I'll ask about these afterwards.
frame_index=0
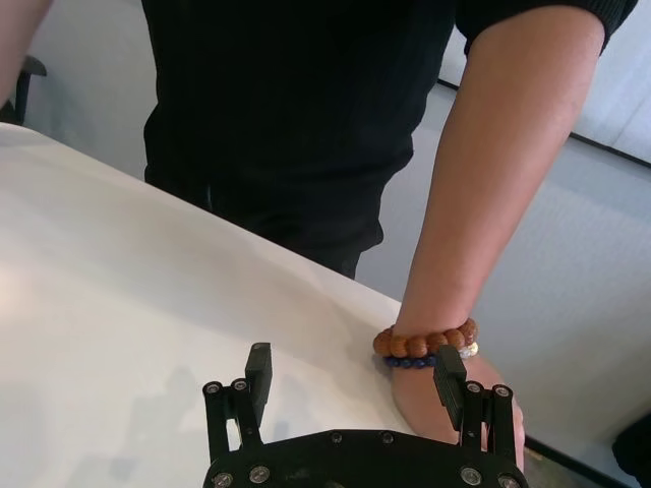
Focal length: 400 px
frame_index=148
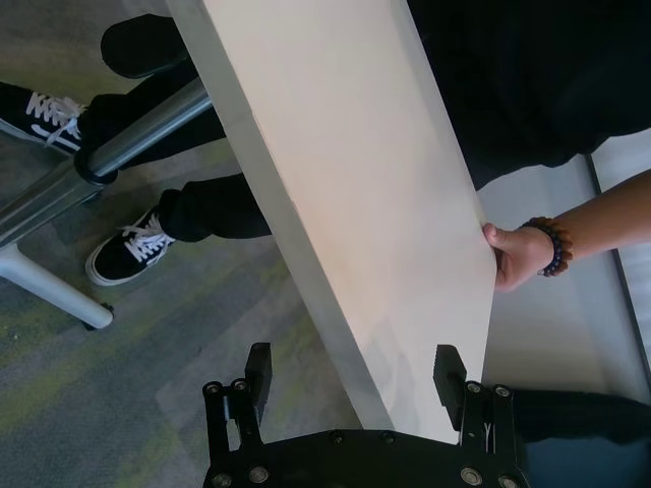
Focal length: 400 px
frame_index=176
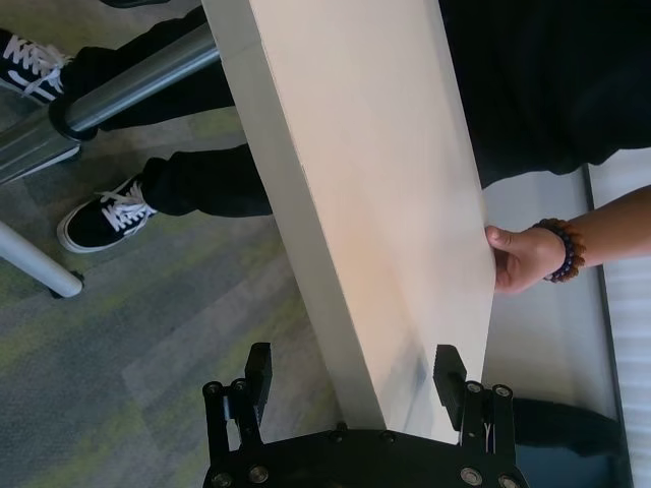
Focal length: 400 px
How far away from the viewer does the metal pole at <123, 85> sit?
Estimated at 37.4 cm.

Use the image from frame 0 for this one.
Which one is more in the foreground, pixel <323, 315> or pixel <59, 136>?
That's pixel <323, 315>.

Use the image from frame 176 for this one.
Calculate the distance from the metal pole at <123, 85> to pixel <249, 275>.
I get 98.2 cm.

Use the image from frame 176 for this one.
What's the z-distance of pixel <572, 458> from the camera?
Roughly 137.6 cm.

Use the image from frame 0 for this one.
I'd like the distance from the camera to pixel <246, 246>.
That's 41.6 cm.

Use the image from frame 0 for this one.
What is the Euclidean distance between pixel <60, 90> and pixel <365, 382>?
Approximately 172.1 cm.

